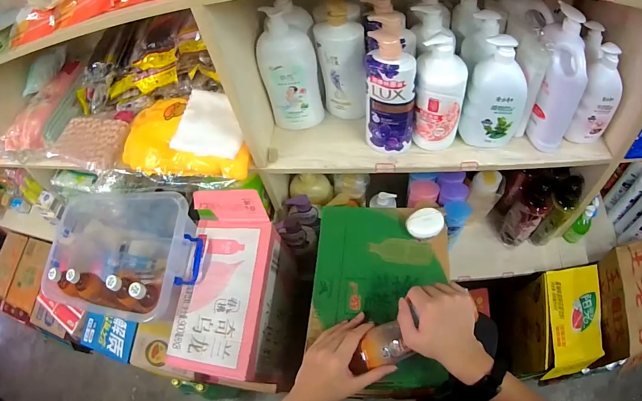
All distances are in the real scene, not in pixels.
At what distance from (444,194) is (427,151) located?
18.2 centimetres

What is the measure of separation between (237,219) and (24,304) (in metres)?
1.10

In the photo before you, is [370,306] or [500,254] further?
[500,254]

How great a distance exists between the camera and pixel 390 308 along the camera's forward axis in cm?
53.4

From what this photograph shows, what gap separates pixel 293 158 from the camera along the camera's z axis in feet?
2.24

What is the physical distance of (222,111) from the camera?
2.250 ft

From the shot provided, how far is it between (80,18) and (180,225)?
1.441 ft

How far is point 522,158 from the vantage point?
0.65 metres

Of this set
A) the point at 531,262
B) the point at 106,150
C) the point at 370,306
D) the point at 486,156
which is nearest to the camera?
the point at 370,306

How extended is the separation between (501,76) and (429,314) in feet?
1.28

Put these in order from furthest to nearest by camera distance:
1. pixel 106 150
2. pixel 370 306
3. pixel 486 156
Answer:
1. pixel 106 150
2. pixel 486 156
3. pixel 370 306

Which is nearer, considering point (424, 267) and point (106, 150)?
point (424, 267)

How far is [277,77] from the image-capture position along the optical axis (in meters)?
0.61

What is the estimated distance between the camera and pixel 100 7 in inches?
15.34

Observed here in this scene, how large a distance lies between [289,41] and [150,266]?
70.8 cm

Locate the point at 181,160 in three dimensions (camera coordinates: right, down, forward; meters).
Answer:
(-0.277, -0.076, 0.656)

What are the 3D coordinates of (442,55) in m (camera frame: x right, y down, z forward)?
(0.203, -0.222, 0.503)

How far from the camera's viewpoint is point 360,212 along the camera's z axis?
60.6 cm

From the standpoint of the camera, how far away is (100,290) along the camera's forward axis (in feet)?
2.20

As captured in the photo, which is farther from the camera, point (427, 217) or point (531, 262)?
point (531, 262)

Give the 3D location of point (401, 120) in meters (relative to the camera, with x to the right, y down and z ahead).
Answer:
(0.145, -0.137, 0.602)

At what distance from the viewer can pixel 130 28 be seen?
71.7 centimetres

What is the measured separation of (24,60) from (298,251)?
912 millimetres
